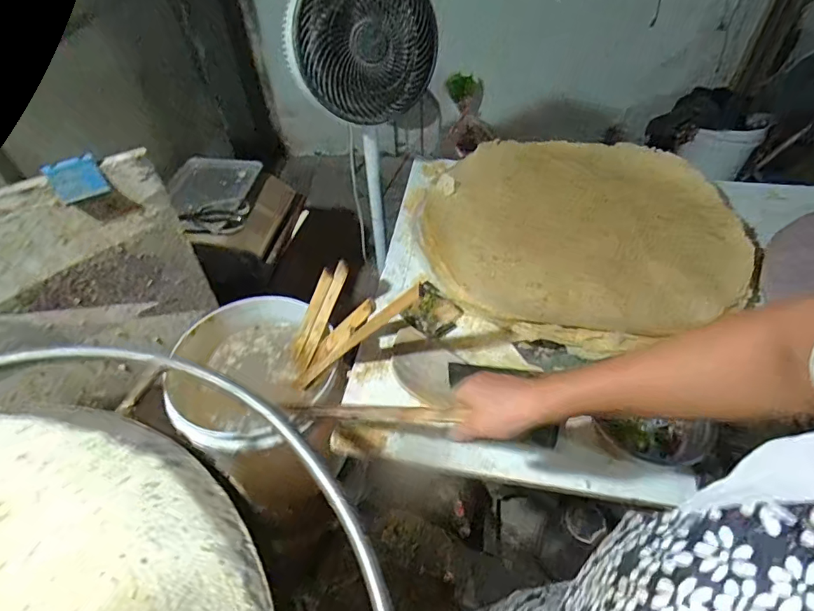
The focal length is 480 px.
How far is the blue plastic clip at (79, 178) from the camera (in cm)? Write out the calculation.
Edge pixels: (39, 170), (111, 190)
Real size ≈ 11.1 cm
Size in pixels = √((111 - 39)² + (190 - 170)²) = 75 px
Distance = focal length · real size / size in pixels = 480 · 11.1 / 75 = 71.0 cm
